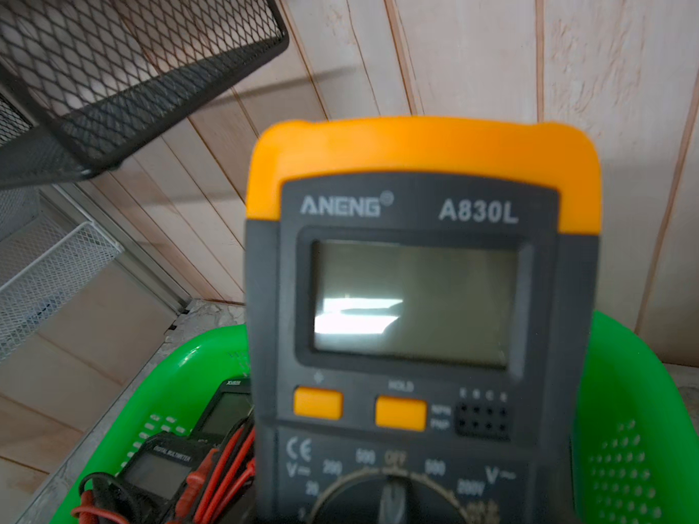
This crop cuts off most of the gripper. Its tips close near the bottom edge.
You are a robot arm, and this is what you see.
Operator: Under 7 cm from my fingertips to the green basket at (648, 500)? (yes/no)
Robot: No.
Operator: Work out how far left or right the black multimeter at (423, 243) is from the claw.
Robot: About 0.4 cm to the right, I think.
Operator: Teleop question: on the wrist feed, do I drive up or down to aim at the black multimeter at (423, 243)?
Robot: Up, in its own frame.
